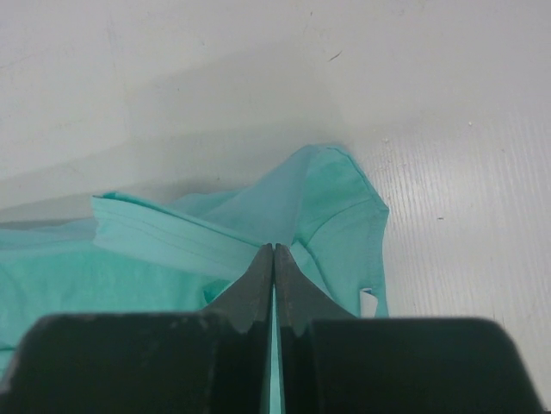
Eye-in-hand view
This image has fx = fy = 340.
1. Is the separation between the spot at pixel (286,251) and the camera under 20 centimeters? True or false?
true
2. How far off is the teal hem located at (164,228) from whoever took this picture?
approx. 20 centimeters
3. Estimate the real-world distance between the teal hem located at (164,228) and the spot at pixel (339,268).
approx. 18 centimeters
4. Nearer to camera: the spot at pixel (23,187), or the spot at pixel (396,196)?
the spot at pixel (396,196)
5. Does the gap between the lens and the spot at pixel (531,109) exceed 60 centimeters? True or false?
false
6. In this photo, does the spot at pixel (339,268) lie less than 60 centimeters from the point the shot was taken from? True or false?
true
